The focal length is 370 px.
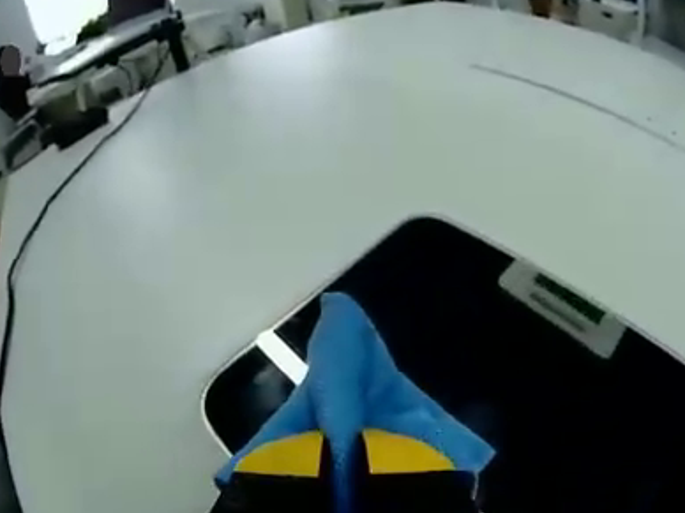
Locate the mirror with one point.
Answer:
(585, 446)

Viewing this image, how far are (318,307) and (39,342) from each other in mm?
186

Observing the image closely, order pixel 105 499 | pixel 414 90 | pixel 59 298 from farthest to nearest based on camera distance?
pixel 414 90
pixel 59 298
pixel 105 499

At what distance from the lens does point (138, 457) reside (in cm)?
12.8

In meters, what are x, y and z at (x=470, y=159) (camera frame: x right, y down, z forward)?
(0.093, -0.070, 0.253)

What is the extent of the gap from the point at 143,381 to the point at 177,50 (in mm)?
907

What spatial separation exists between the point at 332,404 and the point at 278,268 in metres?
0.10

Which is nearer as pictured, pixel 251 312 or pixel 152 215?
pixel 251 312

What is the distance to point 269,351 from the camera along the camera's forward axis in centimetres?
15.7

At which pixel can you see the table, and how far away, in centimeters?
(320, 134), 30.3 centimeters

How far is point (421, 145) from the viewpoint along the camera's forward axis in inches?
10.77

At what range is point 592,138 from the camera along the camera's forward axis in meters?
0.27

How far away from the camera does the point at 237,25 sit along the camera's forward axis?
4131 mm

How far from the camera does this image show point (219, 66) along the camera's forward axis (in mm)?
560

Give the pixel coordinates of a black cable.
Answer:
(43, 212)

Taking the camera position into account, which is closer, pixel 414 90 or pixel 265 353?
pixel 265 353

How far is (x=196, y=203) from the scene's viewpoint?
10.04 inches

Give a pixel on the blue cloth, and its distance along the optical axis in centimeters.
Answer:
(359, 365), 12.8 centimeters

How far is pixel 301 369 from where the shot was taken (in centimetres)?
14.9

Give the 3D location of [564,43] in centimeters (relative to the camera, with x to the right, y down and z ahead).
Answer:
(42.7, -40.8, 53.6)

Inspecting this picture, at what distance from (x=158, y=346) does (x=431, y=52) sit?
0.51 meters
